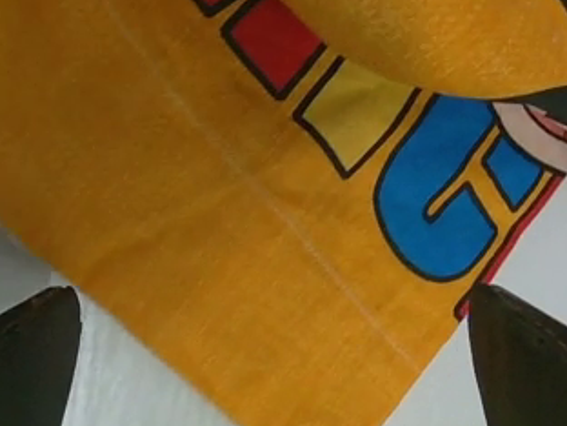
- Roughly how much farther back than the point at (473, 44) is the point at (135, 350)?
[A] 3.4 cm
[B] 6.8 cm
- A
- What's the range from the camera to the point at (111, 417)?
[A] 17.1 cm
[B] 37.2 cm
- A
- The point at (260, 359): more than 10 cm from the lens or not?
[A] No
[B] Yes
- B
